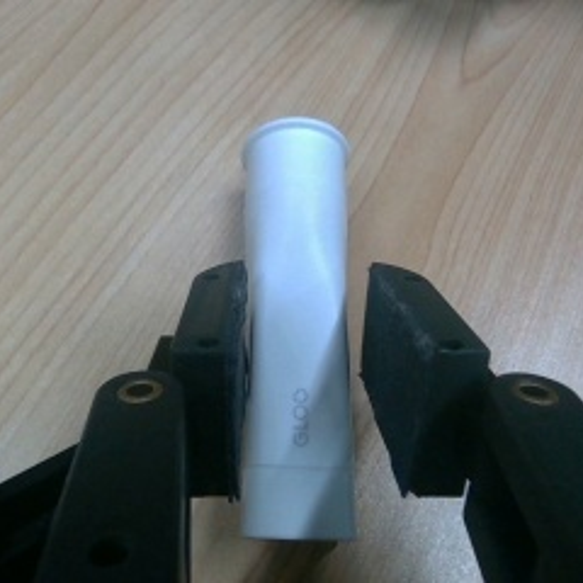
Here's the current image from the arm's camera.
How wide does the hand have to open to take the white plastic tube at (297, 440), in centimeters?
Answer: 1.6
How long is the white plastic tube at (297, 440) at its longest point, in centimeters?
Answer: 7.4
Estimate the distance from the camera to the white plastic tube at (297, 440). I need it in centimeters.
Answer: 8.1
